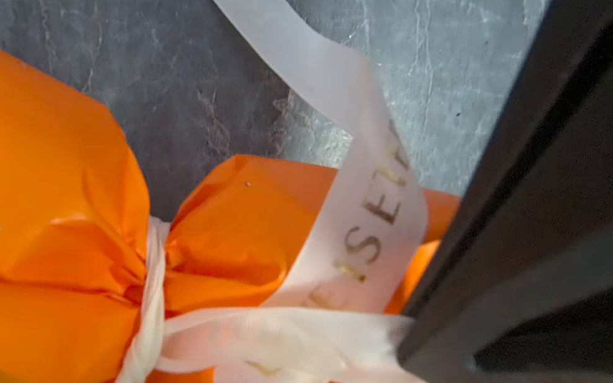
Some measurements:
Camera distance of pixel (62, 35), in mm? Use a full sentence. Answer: The z-distance from the camera to pixel (62, 35) is 144mm.
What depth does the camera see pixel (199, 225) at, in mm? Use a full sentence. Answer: The range from the camera to pixel (199, 225) is 115mm.
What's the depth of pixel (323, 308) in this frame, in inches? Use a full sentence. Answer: Along the camera's viewing axis, pixel (323, 308) is 4.2in out.
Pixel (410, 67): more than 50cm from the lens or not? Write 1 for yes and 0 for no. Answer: 0
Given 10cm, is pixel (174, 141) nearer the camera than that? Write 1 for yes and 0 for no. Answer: 0
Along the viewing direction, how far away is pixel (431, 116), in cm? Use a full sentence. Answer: The range from the camera to pixel (431, 116) is 20.6cm.
